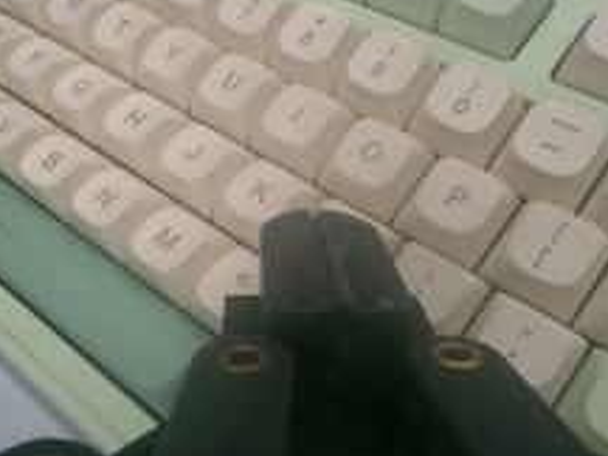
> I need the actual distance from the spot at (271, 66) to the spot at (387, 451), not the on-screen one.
Approximately 93 mm.
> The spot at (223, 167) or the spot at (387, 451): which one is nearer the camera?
The closer one is the spot at (387, 451).
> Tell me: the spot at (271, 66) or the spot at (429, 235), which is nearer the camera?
the spot at (429, 235)
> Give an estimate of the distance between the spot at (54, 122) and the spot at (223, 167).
They're about 51 mm apart.
